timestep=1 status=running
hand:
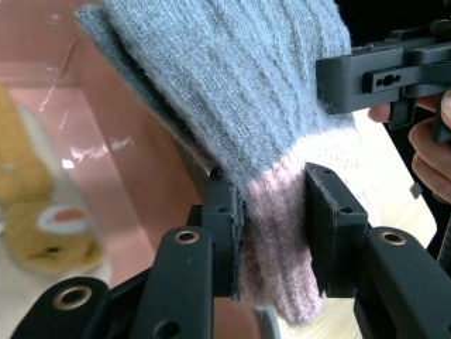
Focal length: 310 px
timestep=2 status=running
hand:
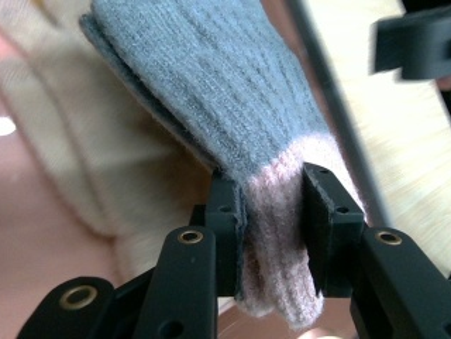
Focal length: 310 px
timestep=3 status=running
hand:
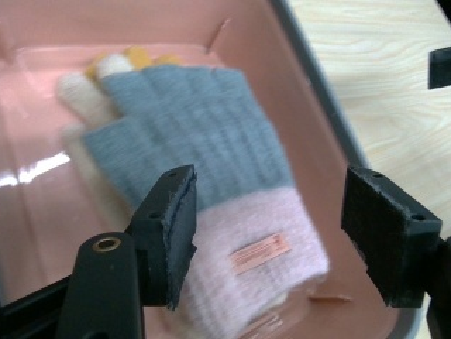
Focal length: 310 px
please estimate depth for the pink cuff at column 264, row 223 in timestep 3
15.3 cm
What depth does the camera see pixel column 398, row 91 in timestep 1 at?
13.8 cm
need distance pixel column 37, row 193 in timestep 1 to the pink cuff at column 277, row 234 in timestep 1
14.4 cm
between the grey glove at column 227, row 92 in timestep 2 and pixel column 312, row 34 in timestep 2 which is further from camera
pixel column 312, row 34 in timestep 2
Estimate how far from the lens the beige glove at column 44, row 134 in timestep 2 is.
17.0 cm
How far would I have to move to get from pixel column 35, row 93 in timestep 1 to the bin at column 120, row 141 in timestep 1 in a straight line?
7.0 cm
